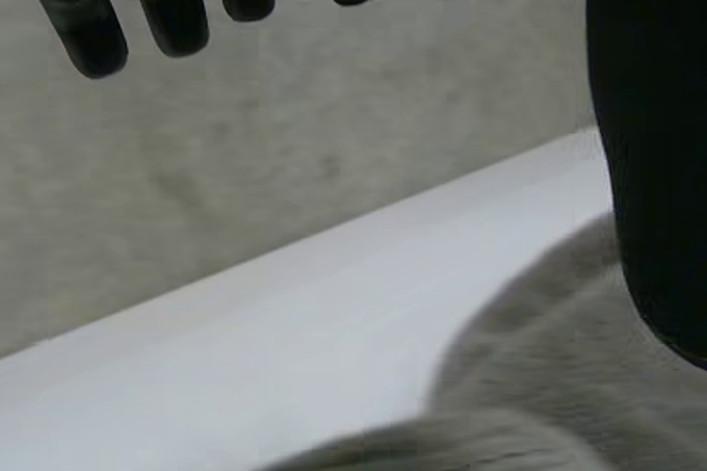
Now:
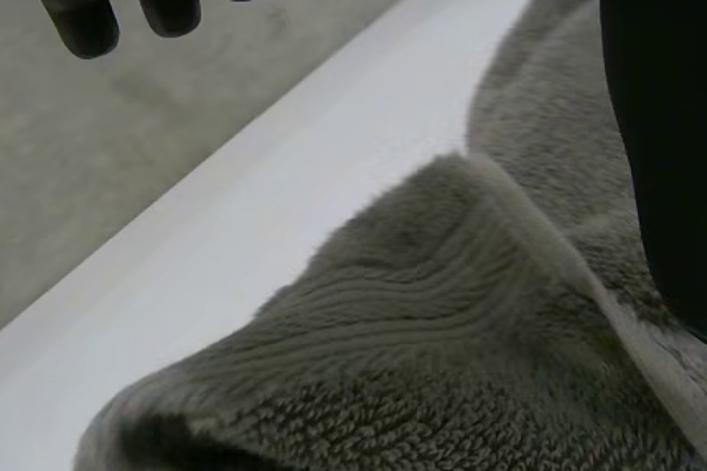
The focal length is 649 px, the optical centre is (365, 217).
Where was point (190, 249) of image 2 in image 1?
[156, 366]
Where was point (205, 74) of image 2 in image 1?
[244, 194]
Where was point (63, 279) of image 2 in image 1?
[34, 346]
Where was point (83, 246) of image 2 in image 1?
[66, 319]
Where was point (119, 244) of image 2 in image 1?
[99, 331]
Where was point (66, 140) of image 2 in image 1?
[91, 216]
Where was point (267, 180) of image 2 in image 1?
[258, 320]
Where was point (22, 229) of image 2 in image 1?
[15, 286]
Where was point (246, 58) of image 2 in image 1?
[288, 190]
